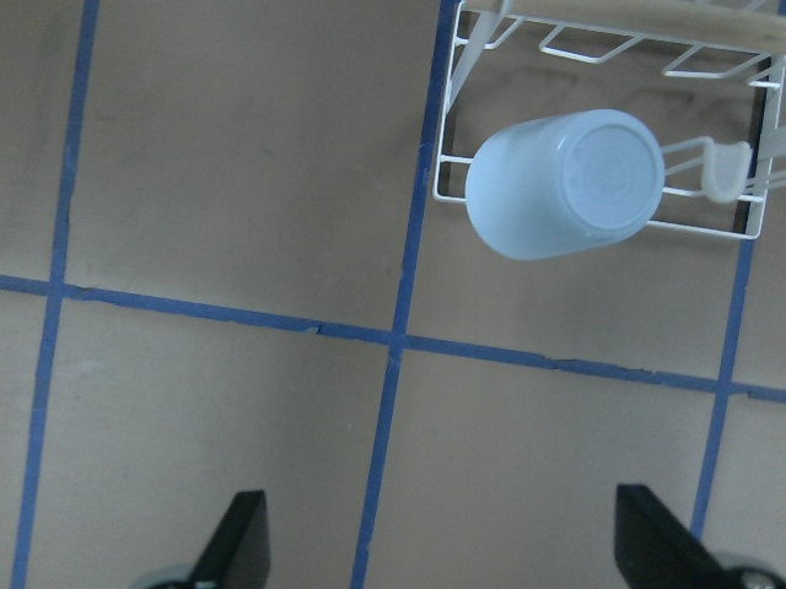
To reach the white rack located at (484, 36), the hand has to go right.
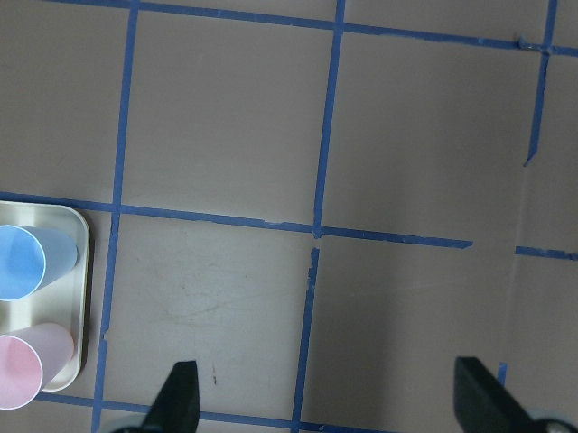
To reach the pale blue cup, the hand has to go left.
